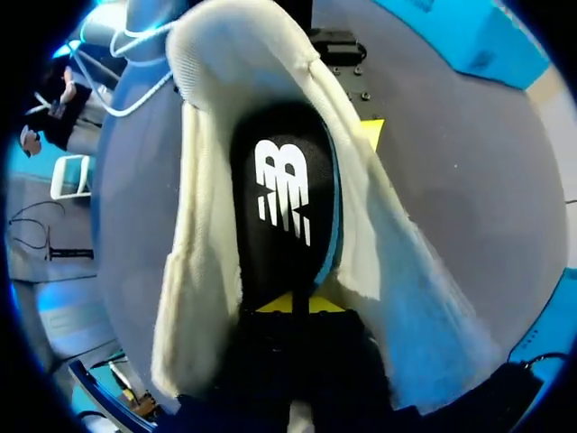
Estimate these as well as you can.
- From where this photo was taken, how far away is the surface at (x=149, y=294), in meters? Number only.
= 0.157
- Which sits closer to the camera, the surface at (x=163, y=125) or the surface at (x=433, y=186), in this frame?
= surface at (x=433, y=186)
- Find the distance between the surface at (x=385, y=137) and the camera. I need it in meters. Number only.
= 0.132
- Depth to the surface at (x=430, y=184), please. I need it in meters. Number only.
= 0.125
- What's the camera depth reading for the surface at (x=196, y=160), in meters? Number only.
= 0.062
